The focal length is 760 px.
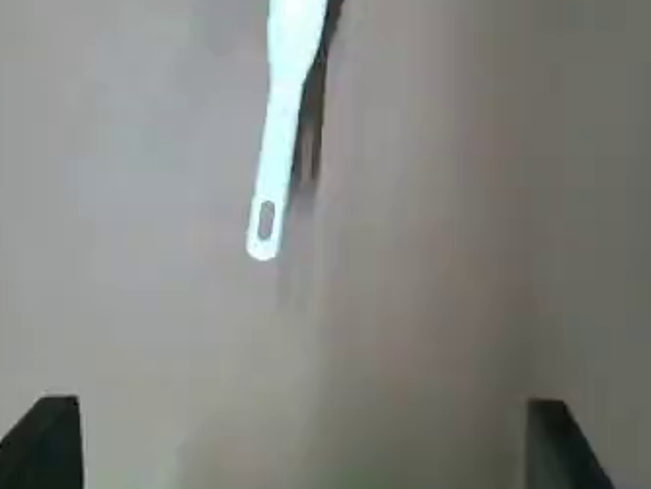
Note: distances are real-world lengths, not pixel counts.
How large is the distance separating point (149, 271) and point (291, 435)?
0.194 meters

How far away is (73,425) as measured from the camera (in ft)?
0.469

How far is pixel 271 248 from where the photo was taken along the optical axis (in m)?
0.531

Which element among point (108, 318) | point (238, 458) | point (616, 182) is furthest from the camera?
point (238, 458)

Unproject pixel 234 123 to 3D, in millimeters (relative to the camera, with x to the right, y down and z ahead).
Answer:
(-70, -95, 586)

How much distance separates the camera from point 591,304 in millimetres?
632

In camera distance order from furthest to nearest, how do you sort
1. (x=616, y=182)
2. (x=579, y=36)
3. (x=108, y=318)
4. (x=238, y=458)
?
(x=238, y=458), (x=108, y=318), (x=616, y=182), (x=579, y=36)

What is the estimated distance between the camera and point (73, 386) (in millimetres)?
679

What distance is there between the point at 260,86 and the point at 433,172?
5.96 inches

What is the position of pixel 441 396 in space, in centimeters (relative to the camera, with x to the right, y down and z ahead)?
(10.1, 13.0, 67.0)

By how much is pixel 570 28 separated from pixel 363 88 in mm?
162

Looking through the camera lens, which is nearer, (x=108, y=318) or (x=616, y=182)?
(x=616, y=182)

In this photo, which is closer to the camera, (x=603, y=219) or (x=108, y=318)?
(x=603, y=219)

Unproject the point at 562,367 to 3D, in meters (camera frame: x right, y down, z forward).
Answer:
(0.203, 0.104, 0.655)

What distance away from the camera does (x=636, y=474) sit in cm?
69.2

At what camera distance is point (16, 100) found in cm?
58.5

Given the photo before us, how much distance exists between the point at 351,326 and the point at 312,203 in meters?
0.113

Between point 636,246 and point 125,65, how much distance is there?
0.431 metres

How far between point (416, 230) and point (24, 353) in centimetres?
35.2

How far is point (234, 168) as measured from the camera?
599 millimetres

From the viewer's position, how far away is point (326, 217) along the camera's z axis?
0.612 m

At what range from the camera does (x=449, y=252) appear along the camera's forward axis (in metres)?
0.619

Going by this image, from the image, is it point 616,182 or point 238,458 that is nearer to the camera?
point 616,182
